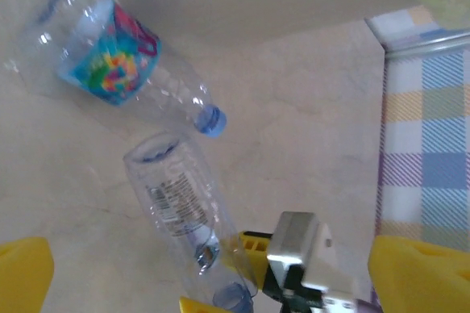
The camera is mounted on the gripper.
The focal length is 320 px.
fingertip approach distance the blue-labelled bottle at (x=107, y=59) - 0.15 m
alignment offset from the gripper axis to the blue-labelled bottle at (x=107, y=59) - left by 0.07 m and up by 0.02 m
